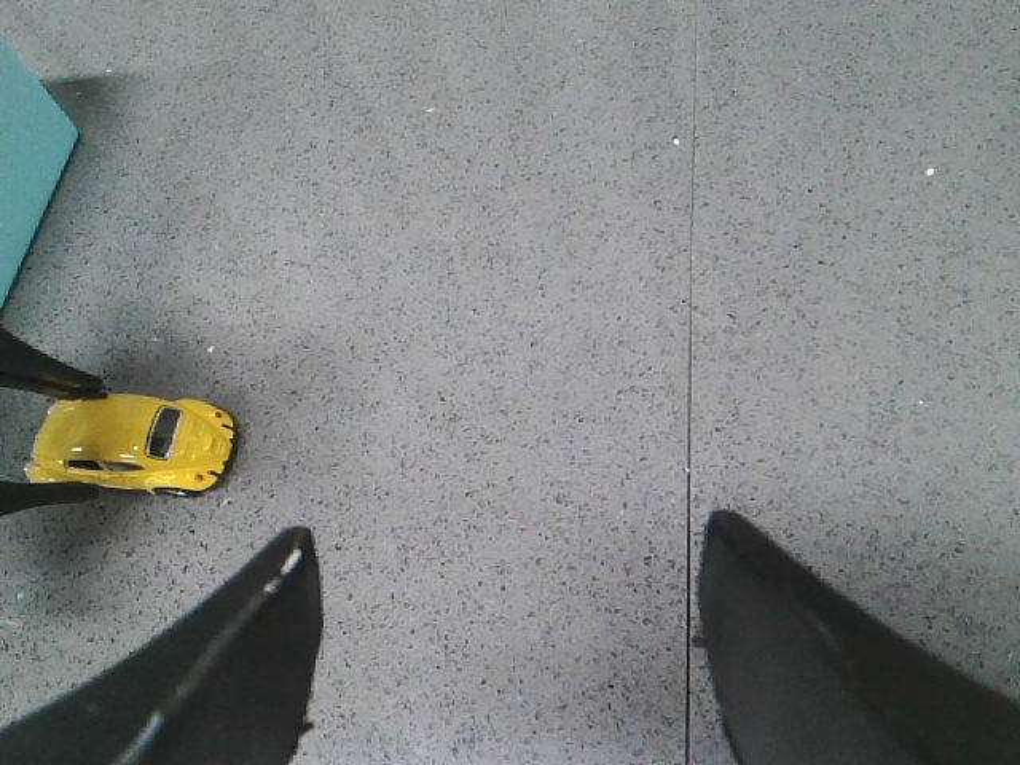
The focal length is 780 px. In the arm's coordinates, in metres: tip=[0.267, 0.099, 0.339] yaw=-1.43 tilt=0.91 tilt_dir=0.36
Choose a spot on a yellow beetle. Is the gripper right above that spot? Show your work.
Yellow beetle: at (150, 445)
Going straight down, the gripper lands at: (681, 722)
Gap right in the picture ≈ -0.224 m
Gap up in the picture ≈ 0.121 m
Picture right, in the arm's axes = (cos(yaw), sin(yaw)) = (cos(-1.43), sin(-1.43)) = (0.140, -0.990)
Picture up, in the arm's axes = (-sin(yaw), cos(yaw)) = (0.990, 0.140)
Move = gap right * picture right + gap up * picture up = -0.224 * (0.140, -0.990) + 0.121 * (0.990, 0.140) = (0.088, 0.239) m
Goal = tip + move = (0.267, 0.099) + (0.088, 0.239) = (0.355, 0.338) m
Length of the move = sqrt(0.088^2 + 0.239^2) = 0.255 m
Lined up (within 0.02 m)? 0.255 >= 0.02, so no
